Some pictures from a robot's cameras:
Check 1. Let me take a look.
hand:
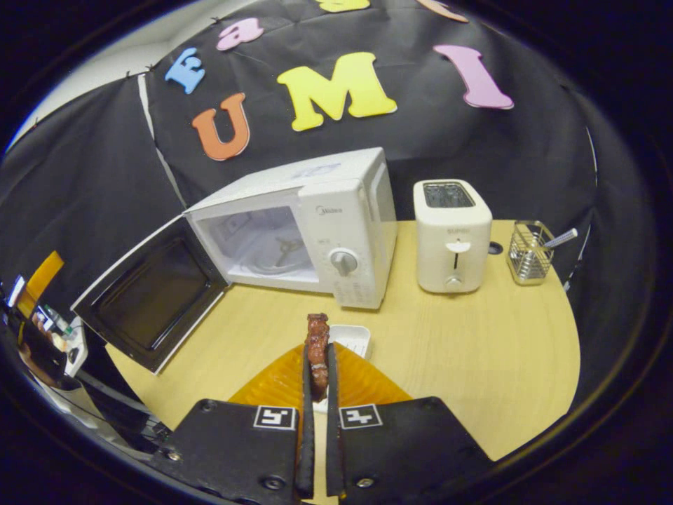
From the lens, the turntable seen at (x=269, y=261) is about 52.6 cm away.
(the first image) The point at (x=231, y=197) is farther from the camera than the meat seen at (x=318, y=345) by 25.5 cm.
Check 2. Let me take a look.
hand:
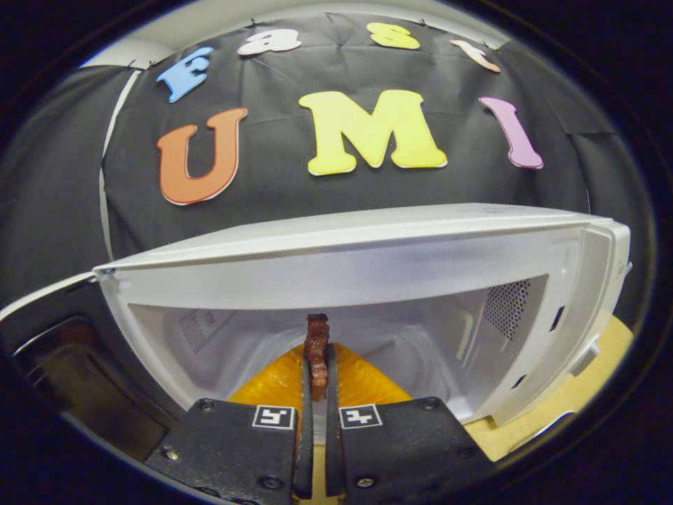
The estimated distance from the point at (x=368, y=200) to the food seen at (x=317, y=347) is 45.5 cm.
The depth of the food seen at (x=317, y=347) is 12.2 cm.
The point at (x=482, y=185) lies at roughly 48.9 cm from the camera.
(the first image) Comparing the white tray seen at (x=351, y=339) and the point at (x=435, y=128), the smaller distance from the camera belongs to the white tray seen at (x=351, y=339).
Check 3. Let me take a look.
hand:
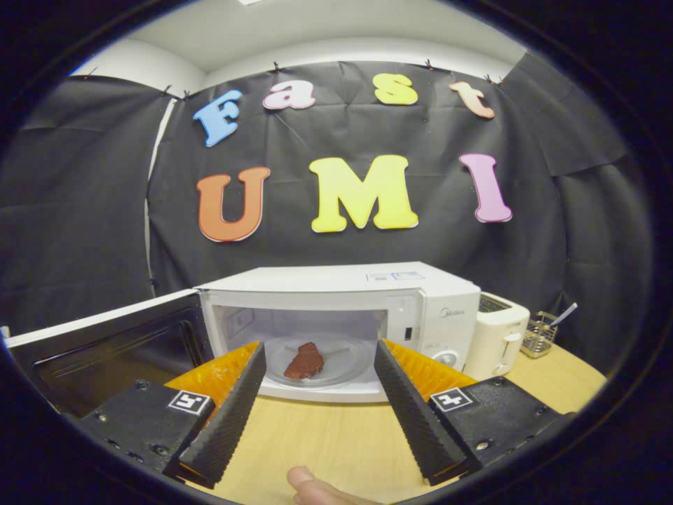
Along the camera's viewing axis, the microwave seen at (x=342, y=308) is 29.3 cm out.
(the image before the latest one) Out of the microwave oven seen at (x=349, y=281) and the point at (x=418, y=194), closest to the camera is the microwave oven seen at (x=349, y=281).
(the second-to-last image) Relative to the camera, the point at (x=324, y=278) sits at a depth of 9.0 cm.
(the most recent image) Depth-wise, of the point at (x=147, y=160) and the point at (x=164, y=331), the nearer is the point at (x=164, y=331).
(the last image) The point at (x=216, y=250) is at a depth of 76.8 cm.
